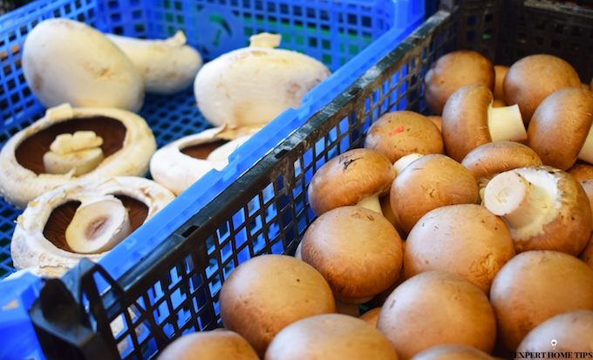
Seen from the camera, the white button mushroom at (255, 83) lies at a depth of 50 cm.
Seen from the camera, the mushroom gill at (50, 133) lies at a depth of 50 cm.
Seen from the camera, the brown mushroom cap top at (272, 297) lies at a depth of 32 cm.
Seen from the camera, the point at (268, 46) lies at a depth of 51 cm.
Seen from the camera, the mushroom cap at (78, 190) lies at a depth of 45 cm.
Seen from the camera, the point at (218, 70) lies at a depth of 50 cm.
